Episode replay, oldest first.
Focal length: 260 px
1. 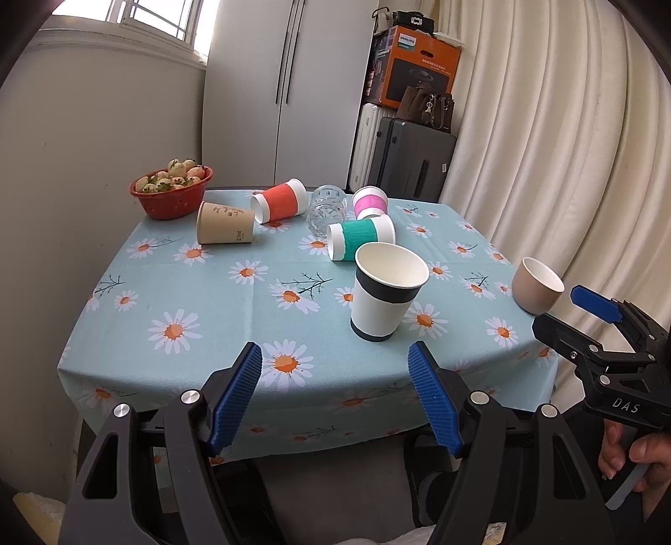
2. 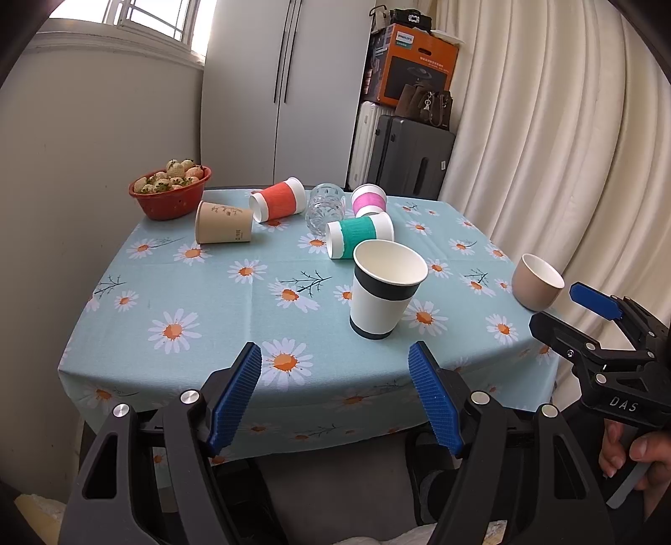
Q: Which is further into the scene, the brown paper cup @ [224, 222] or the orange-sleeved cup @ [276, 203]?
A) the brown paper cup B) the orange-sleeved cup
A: B) the orange-sleeved cup
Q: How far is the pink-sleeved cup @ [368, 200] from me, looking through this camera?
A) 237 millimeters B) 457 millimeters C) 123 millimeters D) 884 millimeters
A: B) 457 millimeters
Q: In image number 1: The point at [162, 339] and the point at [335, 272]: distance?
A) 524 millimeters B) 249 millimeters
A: B) 249 millimeters
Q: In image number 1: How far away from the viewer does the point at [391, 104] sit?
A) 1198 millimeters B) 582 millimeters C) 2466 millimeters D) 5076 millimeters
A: A) 1198 millimeters
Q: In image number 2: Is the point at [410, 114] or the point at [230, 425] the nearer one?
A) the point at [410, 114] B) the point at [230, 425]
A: B) the point at [230, 425]
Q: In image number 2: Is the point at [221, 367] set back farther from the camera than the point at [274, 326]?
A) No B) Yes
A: A) No
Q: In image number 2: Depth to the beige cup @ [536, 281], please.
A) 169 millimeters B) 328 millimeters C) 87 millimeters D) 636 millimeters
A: B) 328 millimeters
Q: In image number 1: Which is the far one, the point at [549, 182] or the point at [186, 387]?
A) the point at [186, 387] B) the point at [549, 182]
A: B) the point at [549, 182]
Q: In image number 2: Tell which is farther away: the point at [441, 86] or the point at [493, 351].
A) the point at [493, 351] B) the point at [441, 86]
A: B) the point at [441, 86]
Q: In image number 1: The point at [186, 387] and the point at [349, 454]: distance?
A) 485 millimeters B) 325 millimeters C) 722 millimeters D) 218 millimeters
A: A) 485 millimeters
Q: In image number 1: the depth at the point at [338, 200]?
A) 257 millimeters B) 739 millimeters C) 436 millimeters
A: C) 436 millimeters
